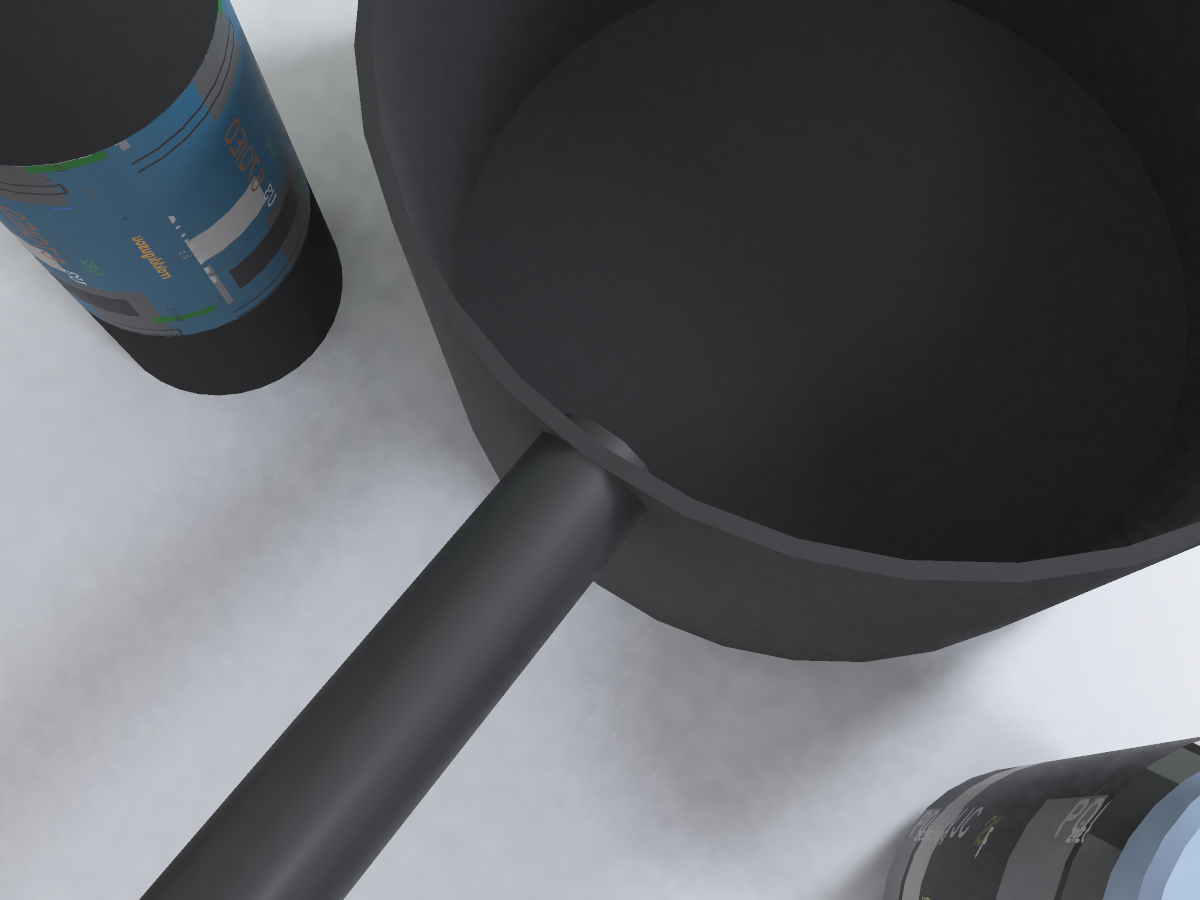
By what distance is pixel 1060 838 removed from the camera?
7.49 inches

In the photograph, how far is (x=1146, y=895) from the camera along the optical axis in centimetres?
16.1

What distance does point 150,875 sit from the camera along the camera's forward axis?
28.8cm

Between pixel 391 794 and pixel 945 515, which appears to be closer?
pixel 391 794

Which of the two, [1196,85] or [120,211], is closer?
[120,211]

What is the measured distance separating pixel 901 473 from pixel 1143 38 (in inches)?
4.89

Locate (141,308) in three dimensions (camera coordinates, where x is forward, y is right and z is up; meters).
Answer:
(0.268, -0.097, 0.030)

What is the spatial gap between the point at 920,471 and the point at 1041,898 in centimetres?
14.1

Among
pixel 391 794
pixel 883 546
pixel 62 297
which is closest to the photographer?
pixel 391 794

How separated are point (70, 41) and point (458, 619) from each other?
0.104m

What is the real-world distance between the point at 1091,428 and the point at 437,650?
0.201 m

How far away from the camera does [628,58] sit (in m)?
0.346

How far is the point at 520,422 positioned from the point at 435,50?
102mm

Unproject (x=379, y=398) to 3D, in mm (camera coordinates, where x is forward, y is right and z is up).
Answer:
(322, -56, 13)

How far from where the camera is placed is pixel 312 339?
320 mm

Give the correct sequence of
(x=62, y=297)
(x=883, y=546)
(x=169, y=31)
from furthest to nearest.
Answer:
1. (x=62, y=297)
2. (x=883, y=546)
3. (x=169, y=31)

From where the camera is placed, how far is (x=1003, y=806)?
0.231m

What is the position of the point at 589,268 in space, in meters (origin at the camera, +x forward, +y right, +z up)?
(0.328, -0.003, 0.047)

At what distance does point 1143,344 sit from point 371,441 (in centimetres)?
19.7

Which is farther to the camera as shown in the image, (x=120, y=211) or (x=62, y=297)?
(x=62, y=297)

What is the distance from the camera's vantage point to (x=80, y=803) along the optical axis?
0.960 feet

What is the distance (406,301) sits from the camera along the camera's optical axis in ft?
1.081

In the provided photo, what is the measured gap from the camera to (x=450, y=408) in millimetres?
321
